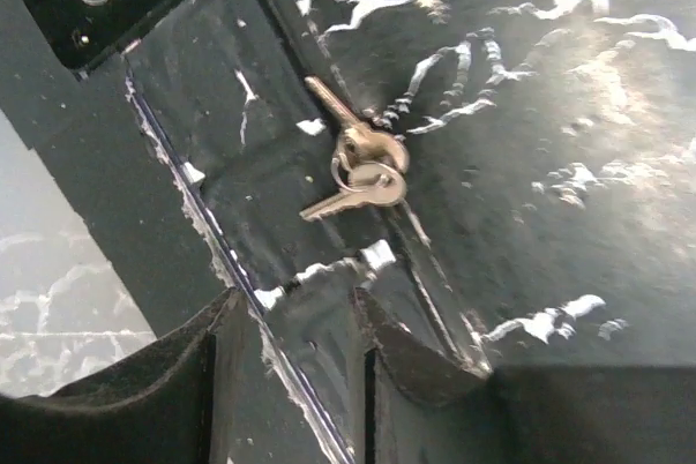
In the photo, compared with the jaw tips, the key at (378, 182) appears higher.
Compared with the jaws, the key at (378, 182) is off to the right.
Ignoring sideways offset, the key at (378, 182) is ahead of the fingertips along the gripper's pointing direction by 6 cm.
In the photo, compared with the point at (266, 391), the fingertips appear higher.
